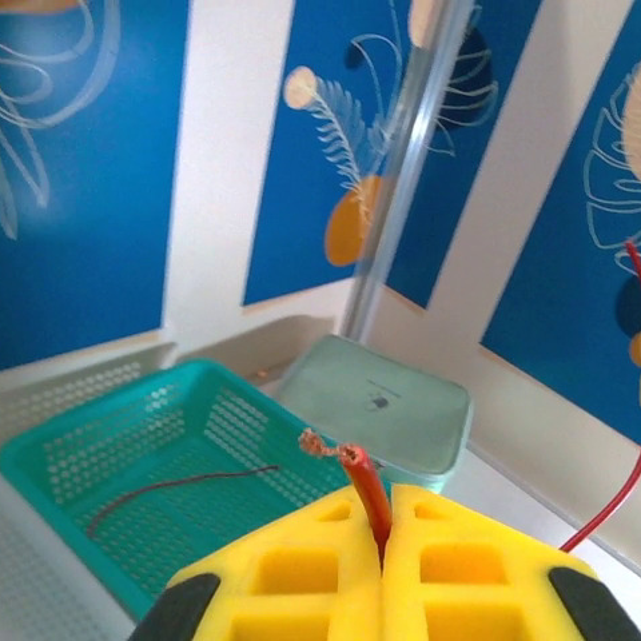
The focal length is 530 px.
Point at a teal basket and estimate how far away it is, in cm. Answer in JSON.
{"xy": [190, 419], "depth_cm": 67.7}
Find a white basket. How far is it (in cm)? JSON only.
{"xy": [18, 584], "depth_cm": 43.8}
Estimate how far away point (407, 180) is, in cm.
85.9
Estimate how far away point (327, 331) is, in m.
0.976
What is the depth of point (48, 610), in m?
0.420
